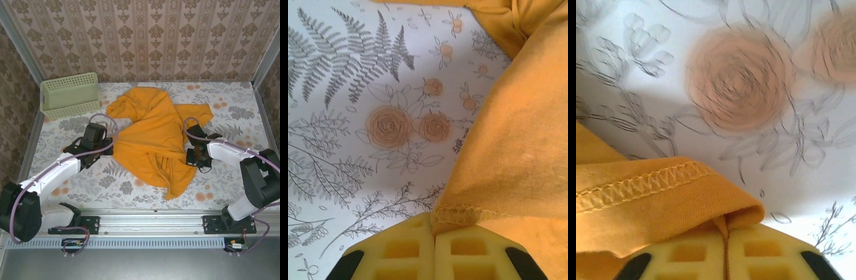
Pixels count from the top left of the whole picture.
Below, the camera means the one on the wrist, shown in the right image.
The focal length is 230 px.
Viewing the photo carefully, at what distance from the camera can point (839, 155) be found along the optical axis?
0.089m

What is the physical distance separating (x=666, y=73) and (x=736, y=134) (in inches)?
1.39

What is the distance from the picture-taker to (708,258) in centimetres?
6.2

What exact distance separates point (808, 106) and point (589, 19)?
8.7 centimetres

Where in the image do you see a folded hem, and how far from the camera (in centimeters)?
[709,199], 7.4 centimeters

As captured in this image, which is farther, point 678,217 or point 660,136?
point 660,136

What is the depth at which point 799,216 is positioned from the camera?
0.323 feet

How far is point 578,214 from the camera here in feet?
0.232

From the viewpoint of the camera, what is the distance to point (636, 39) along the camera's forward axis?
8.3cm

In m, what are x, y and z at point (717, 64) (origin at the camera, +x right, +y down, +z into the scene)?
(0.001, -0.028, 0.083)

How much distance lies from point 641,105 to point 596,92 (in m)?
0.018

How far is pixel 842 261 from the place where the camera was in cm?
10.3

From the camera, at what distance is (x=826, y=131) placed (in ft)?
0.285

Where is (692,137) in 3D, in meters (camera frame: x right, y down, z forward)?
(-0.009, -0.001, 0.092)

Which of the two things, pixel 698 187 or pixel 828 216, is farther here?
pixel 828 216

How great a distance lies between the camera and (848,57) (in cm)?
7.9

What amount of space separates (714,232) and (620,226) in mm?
30
